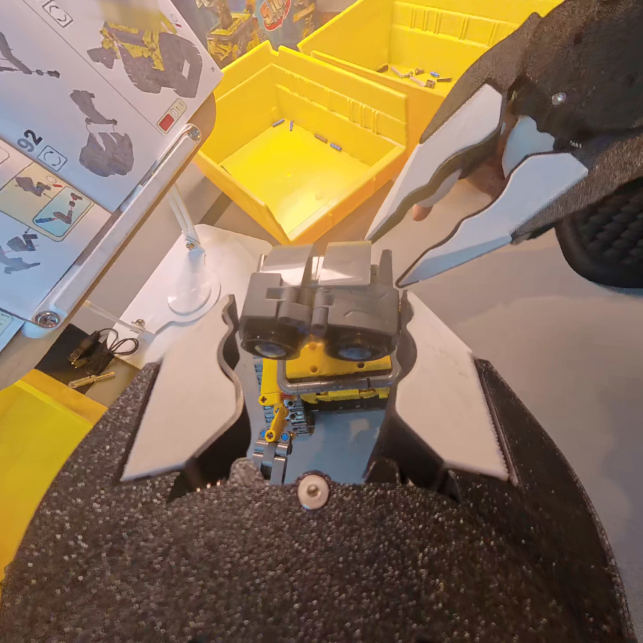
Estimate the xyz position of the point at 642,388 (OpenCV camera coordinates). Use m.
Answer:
(0.292, 0.061, 0.245)

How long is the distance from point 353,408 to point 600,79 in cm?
24.8

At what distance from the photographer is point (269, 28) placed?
1.494ft

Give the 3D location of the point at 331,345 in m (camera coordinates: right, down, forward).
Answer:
(0.005, 0.011, 0.129)

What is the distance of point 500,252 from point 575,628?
358mm

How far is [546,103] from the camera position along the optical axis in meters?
0.135

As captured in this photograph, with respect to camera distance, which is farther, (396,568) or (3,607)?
(3,607)

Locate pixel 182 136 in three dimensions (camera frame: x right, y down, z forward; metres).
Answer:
(-0.120, -0.159, 0.232)

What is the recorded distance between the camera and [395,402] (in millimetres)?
75

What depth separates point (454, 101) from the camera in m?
0.150

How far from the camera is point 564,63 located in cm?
12.8

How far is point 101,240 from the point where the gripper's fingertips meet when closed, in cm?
17.3

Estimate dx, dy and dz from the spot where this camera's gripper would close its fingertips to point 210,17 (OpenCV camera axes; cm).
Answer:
(-16.7, -44.3, 25.3)

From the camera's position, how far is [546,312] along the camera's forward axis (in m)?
0.286

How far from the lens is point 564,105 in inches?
5.07

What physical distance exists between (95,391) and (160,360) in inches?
13.84

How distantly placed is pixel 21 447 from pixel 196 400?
0.429 meters

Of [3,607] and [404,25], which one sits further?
[404,25]

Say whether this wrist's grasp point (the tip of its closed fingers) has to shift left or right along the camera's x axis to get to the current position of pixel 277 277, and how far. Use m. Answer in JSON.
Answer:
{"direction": "left", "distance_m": 0.021}

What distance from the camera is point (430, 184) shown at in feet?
0.522

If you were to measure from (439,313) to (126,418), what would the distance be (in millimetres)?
302

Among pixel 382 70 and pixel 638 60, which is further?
pixel 382 70

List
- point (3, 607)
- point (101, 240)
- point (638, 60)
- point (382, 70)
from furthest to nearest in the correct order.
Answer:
point (382, 70)
point (3, 607)
point (101, 240)
point (638, 60)

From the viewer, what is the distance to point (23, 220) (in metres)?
0.169

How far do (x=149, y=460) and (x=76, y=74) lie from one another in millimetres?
270

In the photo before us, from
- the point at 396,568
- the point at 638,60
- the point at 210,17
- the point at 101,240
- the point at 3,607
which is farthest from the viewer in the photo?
the point at 210,17

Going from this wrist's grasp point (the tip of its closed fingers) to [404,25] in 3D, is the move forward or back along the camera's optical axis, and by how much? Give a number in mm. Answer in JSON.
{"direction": "forward", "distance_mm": 302}
